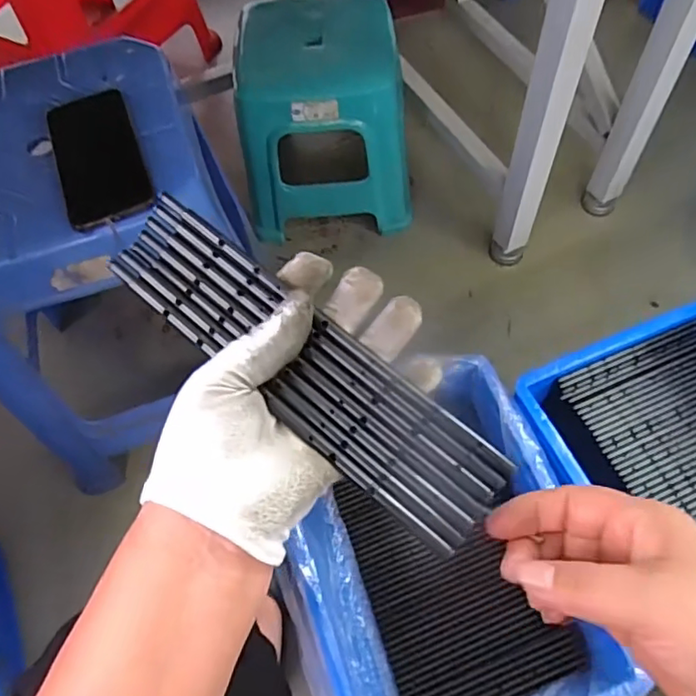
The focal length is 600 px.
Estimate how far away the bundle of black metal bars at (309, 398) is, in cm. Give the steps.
Edge pixels: (137, 238), (487, 516)
Actual size ≈ 22.1 cm
Size in pixels = √((487 - 137)² + (516 - 238)²) = 447 px
Depth = focal length · actual size / size in pixels = 600 · 22.1 / 447 = 29.7 cm
